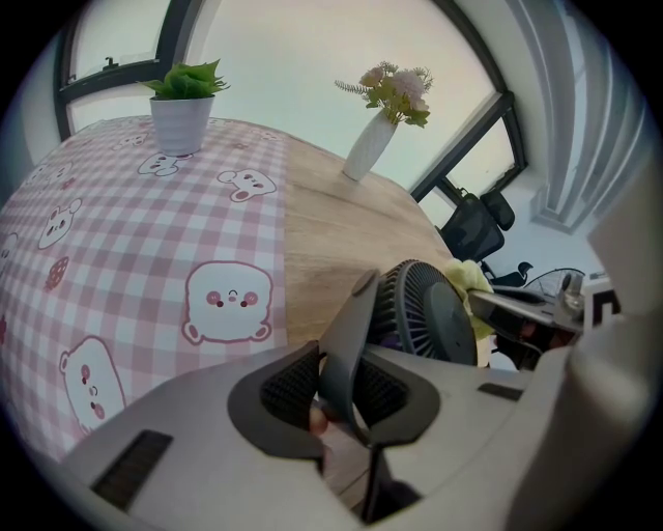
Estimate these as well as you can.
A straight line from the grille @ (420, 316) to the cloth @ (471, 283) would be 11.3 cm long.
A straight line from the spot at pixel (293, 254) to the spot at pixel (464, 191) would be 176.6 cm long.
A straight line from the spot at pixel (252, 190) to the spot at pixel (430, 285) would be 25.3 cm long.
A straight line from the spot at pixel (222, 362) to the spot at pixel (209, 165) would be 27.8 cm long.
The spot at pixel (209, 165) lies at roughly 18.9 cm from the camera.
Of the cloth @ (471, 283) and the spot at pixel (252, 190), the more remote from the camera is the spot at pixel (252, 190).
